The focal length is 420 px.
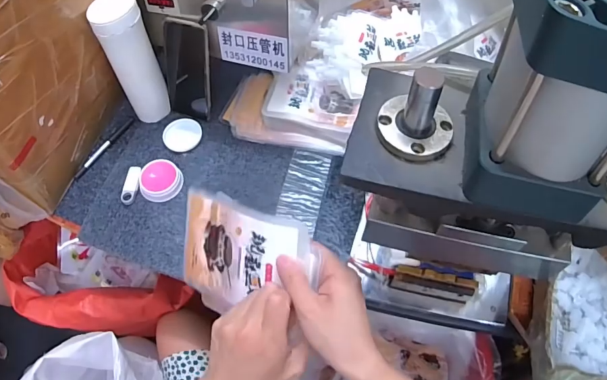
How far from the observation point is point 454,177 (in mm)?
253

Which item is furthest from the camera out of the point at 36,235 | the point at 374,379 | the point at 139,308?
the point at 36,235

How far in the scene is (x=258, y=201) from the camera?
545mm

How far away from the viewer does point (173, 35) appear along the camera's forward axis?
56.1 cm

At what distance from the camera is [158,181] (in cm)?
53.6

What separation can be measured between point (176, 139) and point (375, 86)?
372 mm

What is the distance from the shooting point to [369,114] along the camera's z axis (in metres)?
0.279

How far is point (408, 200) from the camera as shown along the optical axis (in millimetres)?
255

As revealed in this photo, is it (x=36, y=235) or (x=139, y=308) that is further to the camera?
(x=36, y=235)

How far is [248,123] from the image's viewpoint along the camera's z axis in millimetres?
595

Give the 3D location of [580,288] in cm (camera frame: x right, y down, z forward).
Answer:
(32.8, 13.2, 40.9)

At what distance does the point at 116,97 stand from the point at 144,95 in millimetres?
100

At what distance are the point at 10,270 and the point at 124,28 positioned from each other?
0.477 m

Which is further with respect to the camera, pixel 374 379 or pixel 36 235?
pixel 36 235

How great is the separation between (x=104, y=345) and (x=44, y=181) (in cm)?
24.6

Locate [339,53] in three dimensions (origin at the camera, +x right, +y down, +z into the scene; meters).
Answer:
(0.055, -0.203, 0.599)

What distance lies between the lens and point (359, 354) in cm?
29.8

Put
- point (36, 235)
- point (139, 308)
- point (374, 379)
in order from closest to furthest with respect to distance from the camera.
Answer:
1. point (374, 379)
2. point (139, 308)
3. point (36, 235)

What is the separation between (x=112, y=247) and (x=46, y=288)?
0.923ft

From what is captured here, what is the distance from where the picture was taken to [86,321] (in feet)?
1.983

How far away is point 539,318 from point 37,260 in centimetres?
80.1

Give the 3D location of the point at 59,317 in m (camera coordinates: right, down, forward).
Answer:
(-0.406, 0.233, 0.596)
